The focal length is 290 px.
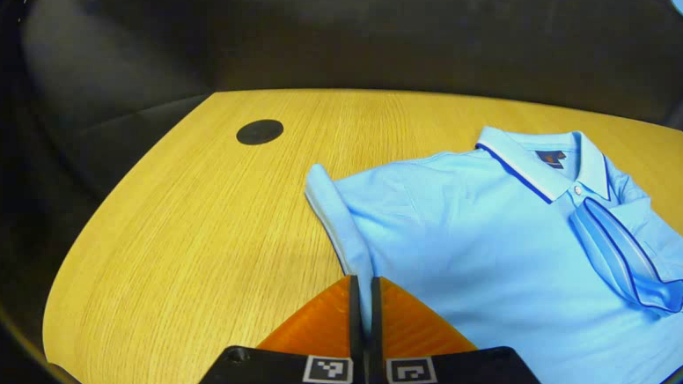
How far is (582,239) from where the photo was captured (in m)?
0.156

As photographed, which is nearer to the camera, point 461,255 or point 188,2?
point 461,255

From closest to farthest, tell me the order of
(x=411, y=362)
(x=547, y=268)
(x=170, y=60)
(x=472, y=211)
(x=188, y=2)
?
(x=411, y=362), (x=547, y=268), (x=472, y=211), (x=188, y=2), (x=170, y=60)

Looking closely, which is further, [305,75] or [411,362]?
[305,75]

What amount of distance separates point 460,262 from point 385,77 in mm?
282

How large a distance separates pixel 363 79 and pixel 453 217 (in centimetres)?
24.8

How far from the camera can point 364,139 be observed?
255mm

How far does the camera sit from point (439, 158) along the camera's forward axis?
0.755ft

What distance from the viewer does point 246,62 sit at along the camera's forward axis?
1.081 ft

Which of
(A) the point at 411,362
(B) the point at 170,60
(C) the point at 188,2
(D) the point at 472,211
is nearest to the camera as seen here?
(A) the point at 411,362

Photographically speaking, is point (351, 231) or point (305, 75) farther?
point (305, 75)

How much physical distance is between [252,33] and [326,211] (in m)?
0.292

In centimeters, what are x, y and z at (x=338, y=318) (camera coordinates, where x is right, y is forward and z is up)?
(-0.2, 10.5, -5.9)

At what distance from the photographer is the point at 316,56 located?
0.321 meters

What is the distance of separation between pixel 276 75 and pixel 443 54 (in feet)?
0.731

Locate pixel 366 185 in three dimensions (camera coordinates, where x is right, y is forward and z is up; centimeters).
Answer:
(1.9, 20.9, 0.5)

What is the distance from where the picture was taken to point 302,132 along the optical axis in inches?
10.65

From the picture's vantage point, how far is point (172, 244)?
17.1 cm

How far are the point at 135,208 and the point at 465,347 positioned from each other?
25.7cm

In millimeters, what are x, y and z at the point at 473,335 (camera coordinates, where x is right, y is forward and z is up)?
(68, 123, -90)

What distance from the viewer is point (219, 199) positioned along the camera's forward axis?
204mm

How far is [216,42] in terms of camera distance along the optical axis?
30.6 cm
